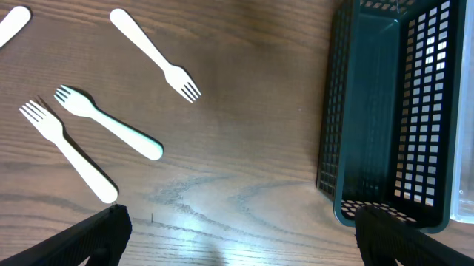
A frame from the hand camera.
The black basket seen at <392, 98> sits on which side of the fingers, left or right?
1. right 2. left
1
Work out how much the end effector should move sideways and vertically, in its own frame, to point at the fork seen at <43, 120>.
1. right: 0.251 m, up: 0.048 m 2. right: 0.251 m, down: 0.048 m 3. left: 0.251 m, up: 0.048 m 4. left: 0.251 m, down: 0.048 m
4
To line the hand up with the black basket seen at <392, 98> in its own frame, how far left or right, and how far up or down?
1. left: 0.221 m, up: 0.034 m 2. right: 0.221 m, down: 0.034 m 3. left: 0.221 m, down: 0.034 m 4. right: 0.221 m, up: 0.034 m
2
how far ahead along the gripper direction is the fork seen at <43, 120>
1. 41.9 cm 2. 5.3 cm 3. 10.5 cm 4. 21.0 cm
4
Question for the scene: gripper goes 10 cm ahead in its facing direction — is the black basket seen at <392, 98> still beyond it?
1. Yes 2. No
1
